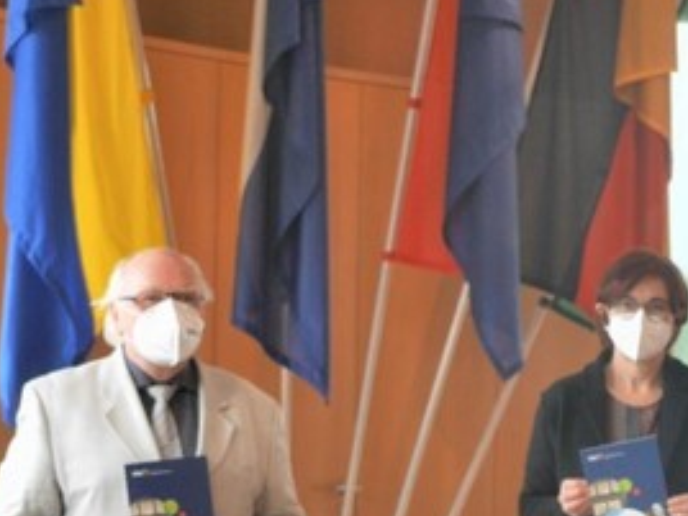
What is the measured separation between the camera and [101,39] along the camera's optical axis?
5.15 m

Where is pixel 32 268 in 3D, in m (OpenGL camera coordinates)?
(-0.84, -0.03, -5.09)

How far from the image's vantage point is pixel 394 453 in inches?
272

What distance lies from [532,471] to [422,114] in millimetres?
2057

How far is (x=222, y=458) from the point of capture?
11.8ft

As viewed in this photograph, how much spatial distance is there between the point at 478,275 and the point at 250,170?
34.1 inches

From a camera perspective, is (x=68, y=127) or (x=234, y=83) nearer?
(x=68, y=127)

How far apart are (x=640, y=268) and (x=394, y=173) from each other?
9.37 ft

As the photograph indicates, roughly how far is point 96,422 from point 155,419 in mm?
121

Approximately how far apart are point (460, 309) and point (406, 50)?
4.64 ft

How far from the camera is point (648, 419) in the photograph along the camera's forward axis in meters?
4.25

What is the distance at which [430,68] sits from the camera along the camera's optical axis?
6.11m

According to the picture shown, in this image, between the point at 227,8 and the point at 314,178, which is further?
the point at 227,8

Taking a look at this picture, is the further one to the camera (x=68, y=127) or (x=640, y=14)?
(x=640, y=14)

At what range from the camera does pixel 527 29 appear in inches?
293

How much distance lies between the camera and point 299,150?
17.7 ft

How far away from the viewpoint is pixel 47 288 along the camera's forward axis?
511 centimetres

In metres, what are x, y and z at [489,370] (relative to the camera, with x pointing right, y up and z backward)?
(0.55, -0.43, -7.18)

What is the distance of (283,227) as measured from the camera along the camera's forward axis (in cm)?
539

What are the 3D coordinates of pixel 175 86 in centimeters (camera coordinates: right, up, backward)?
(-56, 57, -634)

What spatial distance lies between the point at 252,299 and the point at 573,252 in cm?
130
